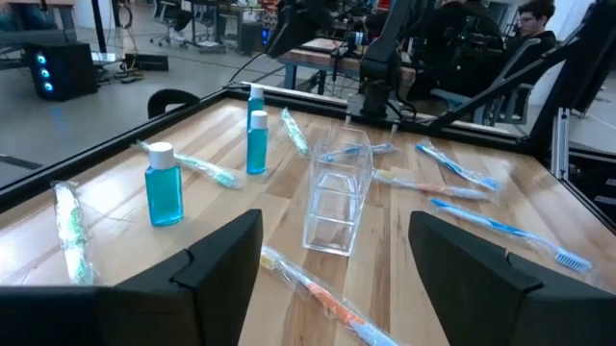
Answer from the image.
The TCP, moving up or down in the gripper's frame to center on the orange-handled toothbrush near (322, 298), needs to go 14.0 centimetres down.
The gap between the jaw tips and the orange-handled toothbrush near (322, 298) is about 18.7 centimetres.
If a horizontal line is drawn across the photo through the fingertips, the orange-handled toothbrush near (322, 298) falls below it.
